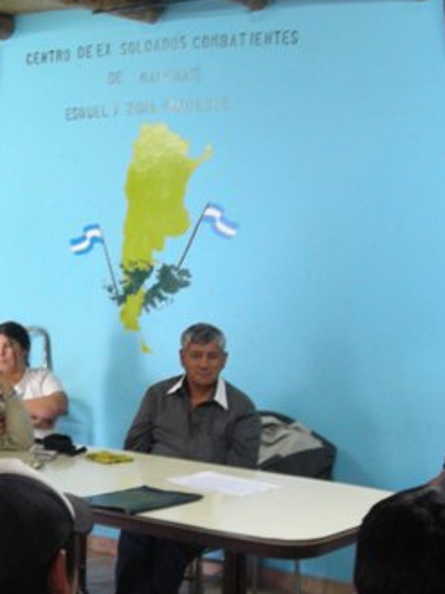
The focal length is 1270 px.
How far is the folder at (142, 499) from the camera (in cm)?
400.4
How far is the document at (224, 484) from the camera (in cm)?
429.9
